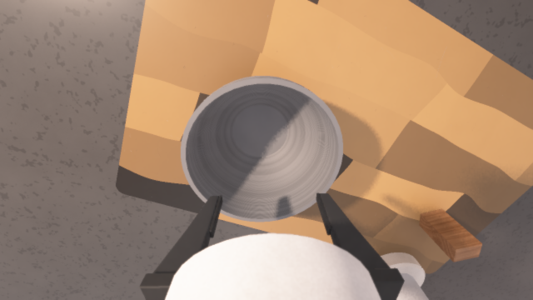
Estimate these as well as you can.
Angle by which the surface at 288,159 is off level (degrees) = 44
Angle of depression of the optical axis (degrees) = 63
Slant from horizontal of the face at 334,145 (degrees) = 87
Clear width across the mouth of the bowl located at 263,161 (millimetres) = 113
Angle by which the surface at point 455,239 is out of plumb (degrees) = 0
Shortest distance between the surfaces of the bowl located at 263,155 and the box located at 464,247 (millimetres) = 183
